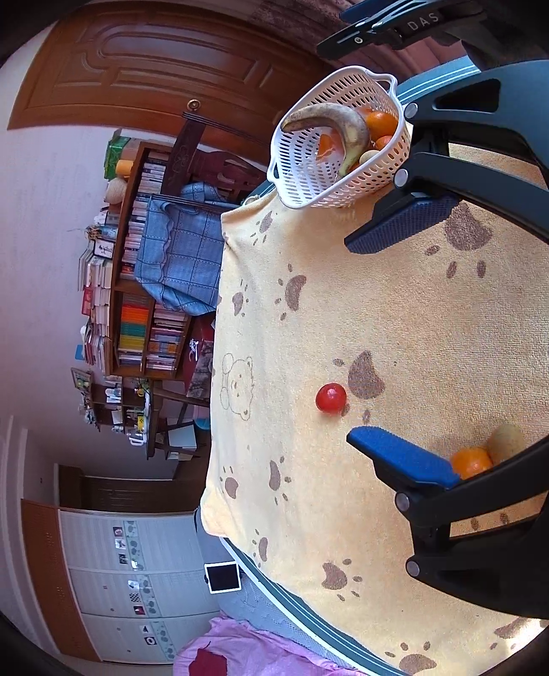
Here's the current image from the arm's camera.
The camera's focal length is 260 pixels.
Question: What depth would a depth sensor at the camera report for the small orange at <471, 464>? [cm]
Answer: I'd say 11.4 cm.

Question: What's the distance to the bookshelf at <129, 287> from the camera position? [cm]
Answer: Close to 130.5 cm.

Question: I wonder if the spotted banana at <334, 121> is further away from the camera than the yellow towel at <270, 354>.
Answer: No

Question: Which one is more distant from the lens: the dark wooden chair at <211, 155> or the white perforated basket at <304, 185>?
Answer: Farther: the dark wooden chair

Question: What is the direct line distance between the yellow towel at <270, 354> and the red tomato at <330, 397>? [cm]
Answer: Around 13.6 cm.

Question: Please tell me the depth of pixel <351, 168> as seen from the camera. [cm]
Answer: 21.1 cm, roughly.

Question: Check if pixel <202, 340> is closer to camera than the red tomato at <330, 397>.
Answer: No

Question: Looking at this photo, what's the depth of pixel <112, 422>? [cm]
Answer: The depth is 235.0 cm.

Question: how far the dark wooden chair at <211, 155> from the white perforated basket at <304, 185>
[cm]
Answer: Roughly 87.3 cm.

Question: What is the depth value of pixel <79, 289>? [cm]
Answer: Maybe 116.3 cm.

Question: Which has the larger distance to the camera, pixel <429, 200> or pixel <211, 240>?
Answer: My answer is pixel <211, 240>.

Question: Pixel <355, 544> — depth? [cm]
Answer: It's about 19.3 cm away.

